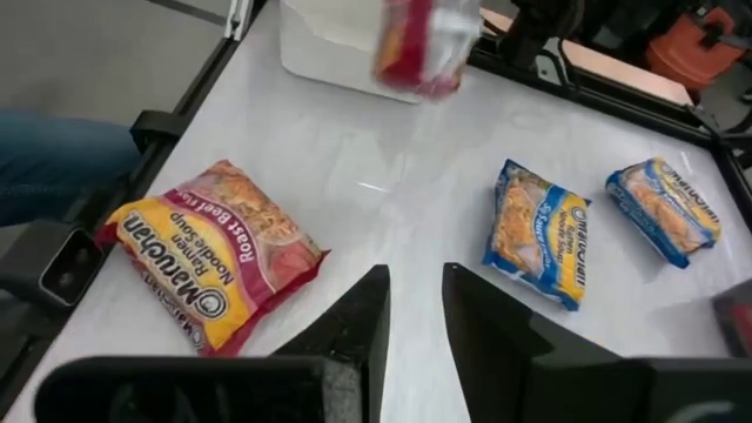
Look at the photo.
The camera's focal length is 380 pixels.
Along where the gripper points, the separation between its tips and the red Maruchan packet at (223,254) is fourteen centimetres.
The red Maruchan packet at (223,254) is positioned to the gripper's left.
